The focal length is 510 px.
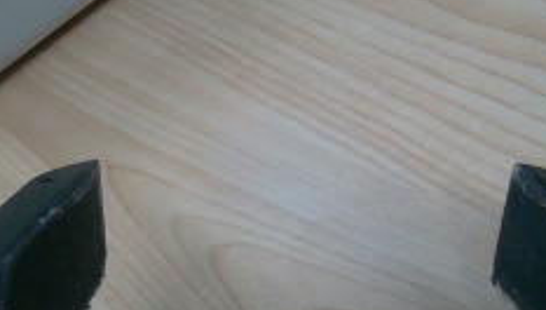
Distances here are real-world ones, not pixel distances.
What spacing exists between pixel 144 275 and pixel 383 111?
0.082 meters

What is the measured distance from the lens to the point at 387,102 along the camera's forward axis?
0.154 meters

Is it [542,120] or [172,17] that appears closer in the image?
[542,120]

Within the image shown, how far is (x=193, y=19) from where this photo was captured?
19.3cm

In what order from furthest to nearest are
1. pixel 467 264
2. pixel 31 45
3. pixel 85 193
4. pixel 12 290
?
pixel 31 45 → pixel 467 264 → pixel 85 193 → pixel 12 290

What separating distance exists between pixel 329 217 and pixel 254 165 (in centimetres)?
2.7

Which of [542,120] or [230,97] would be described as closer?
[542,120]

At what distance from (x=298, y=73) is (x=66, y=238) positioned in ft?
0.342

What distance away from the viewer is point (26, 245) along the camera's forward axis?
0.217ft

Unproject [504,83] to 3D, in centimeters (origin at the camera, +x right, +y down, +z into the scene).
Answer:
(6.7, -2.1, 15.2)

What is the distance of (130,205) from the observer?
0.470ft

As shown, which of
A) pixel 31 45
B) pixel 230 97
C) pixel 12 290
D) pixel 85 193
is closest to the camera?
pixel 12 290

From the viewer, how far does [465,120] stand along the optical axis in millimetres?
145

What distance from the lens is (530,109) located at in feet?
0.476

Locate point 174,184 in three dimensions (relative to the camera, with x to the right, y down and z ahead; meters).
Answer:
(-0.028, 0.009, 0.146)

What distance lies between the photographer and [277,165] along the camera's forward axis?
0.145 meters

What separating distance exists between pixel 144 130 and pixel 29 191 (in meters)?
0.082

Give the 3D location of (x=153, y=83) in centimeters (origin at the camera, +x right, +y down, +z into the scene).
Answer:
(-4.1, -2.4, 17.4)

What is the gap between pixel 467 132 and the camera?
143mm

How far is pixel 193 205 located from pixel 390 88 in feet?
0.227

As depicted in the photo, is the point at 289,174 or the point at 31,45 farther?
the point at 31,45

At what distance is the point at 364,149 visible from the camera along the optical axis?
0.144 metres

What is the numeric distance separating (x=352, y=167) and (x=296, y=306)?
42mm
